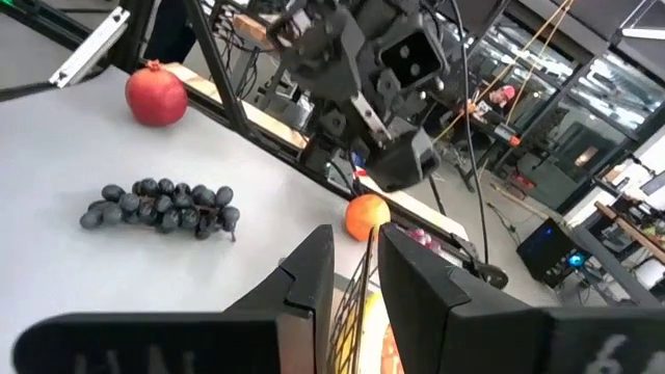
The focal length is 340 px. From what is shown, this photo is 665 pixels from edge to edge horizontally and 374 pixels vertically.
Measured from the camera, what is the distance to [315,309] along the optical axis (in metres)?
0.062

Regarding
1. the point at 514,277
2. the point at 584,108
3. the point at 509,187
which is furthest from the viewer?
the point at 509,187

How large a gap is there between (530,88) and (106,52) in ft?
14.789

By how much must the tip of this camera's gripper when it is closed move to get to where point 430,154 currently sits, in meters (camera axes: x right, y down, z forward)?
(0.078, -0.044, 0.191)

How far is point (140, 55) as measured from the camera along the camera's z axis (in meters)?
0.550

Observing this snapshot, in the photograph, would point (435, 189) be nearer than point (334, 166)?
No

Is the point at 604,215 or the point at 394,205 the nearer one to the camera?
the point at 394,205

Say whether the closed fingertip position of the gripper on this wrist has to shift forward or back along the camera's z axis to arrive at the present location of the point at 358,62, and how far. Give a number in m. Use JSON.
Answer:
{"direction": "forward", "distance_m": 0.157}

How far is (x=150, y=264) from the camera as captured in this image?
316mm

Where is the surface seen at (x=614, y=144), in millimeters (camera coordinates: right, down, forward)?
(3491, -474, 4113)

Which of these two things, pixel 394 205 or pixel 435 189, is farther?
pixel 435 189

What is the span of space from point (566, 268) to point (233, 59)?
3149 millimetres

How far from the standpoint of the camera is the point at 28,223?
288 millimetres

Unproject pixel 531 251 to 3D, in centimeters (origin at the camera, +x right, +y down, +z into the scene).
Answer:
(187.5, 63.9, 313.7)

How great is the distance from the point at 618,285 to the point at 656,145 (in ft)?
6.399

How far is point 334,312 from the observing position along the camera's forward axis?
38.7cm

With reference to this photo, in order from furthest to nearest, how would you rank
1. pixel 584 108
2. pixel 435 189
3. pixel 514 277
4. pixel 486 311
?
1. pixel 584 108
2. pixel 435 189
3. pixel 514 277
4. pixel 486 311

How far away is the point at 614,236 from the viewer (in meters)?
3.048

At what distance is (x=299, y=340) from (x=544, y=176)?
5.272m

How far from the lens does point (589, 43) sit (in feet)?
12.092

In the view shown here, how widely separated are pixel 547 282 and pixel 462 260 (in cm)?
298.5

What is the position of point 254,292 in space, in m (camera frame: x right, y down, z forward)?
(-0.015, 0.021, 0.065)

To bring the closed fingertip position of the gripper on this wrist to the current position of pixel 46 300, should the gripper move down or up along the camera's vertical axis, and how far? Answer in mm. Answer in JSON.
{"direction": "down", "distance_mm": 69}

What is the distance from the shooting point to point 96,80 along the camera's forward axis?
0.503m

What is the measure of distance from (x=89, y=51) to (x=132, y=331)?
590 mm

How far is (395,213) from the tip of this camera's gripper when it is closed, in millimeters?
567

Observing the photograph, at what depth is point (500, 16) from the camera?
3.712m
